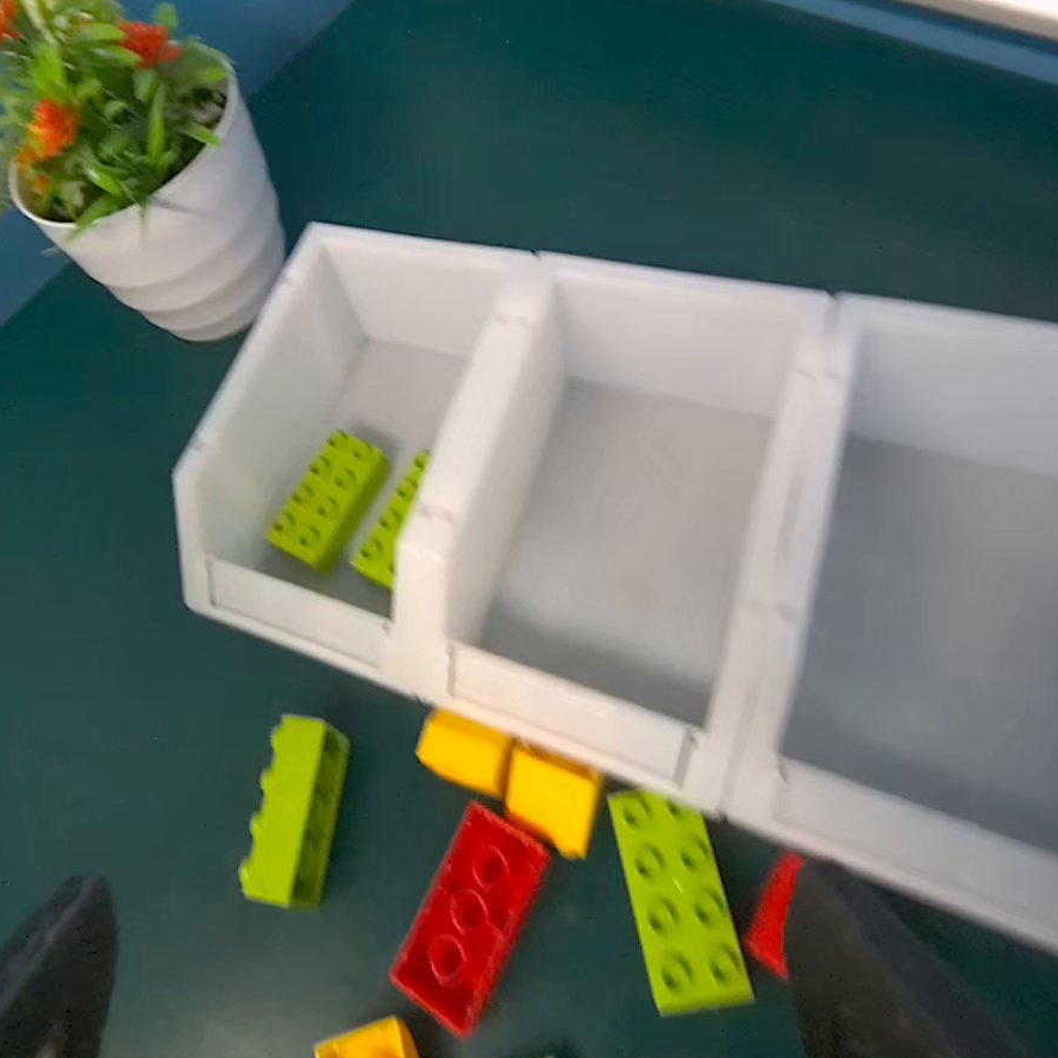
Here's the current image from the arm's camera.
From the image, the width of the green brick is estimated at 1.3 in.
